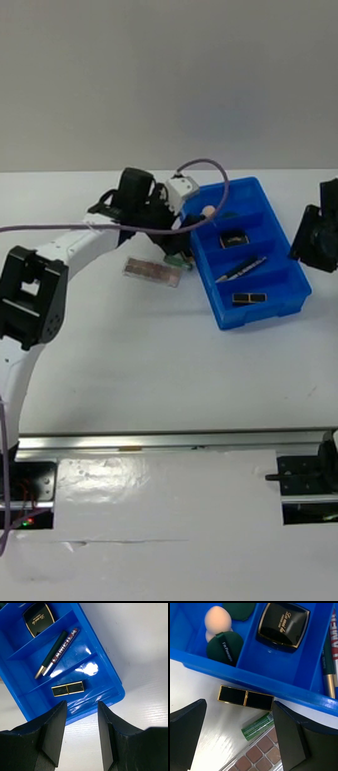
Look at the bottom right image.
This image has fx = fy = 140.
> Check which of the green tube located at x=258, y=726 and the peach sponge located at x=216, y=618 is farther from the camera.
The green tube
> Please tell me the depth of the black-and-gold lipstick tube located at x=245, y=698 as seen from the camera. A rough figure will do.
186mm
> How far away does point x=250, y=690 sit from the point where this was shot? A rough figure will do.
203mm
> If I'm looking through this camera, how far away is point x=199, y=685? A rough figure will do.
203mm
> what is distance of the dark square compact located at x=283, y=624 to the camera
A rough figure will do.
198mm
> From the camera's point of view, which is nearer: point x=323, y=642 or point x=256, y=670?
Point x=323, y=642
